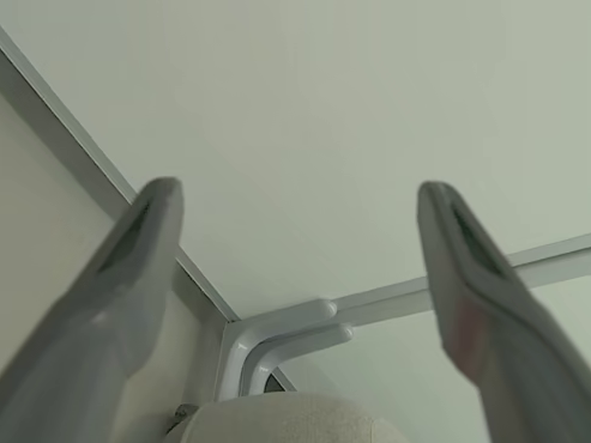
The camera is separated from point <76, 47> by 68.7 cm.
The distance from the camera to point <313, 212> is 83.6 cm.
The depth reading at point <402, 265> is 89.3 cm.
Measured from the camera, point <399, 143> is 75.5 cm away.
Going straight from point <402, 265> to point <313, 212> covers 16.8 cm.
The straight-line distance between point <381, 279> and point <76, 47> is 55.0 cm.
